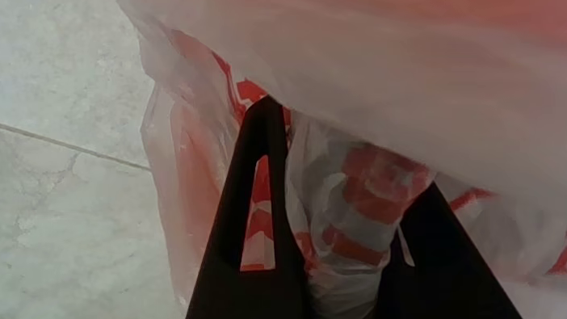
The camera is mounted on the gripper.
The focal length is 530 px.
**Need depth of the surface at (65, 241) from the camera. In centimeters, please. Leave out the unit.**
38.5

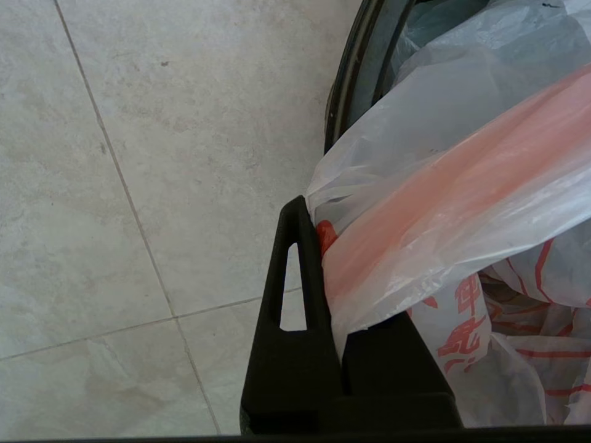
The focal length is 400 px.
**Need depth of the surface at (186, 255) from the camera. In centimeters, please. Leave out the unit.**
41.4

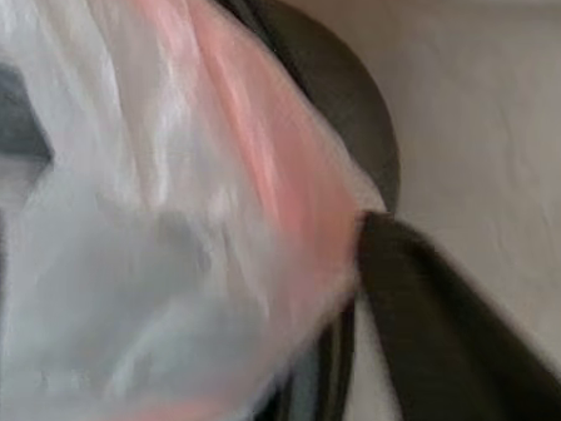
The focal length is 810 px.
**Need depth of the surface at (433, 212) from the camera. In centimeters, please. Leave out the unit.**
38.9

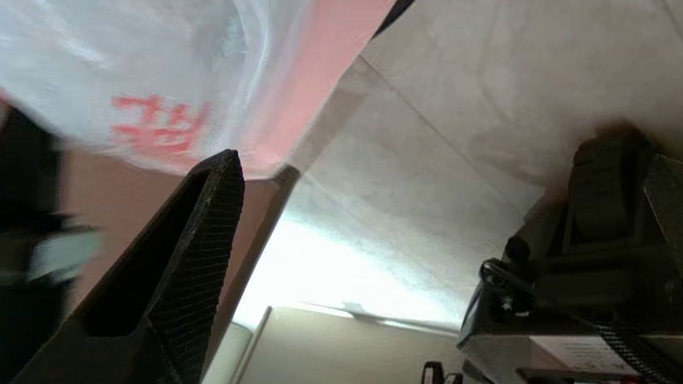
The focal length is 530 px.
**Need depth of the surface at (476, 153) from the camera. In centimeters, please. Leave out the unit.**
62.5

